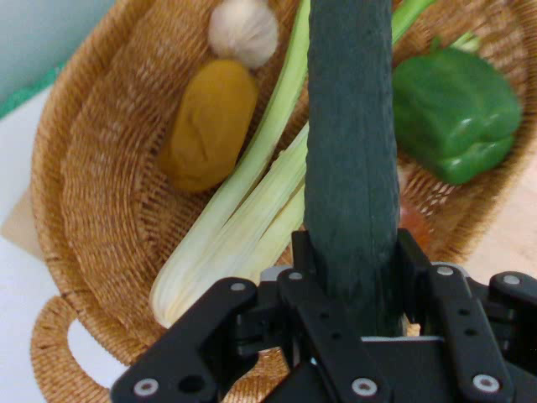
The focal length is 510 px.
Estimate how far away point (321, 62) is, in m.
0.192
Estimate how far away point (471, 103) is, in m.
0.302
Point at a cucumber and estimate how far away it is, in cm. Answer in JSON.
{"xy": [351, 174], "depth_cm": 17.8}
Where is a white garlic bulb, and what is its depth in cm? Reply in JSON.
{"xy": [243, 28], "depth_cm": 34.2}
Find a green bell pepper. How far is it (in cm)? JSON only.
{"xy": [457, 109], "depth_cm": 30.2}
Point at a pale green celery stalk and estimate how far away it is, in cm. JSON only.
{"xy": [254, 161], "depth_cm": 34.5}
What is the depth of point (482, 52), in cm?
36.0
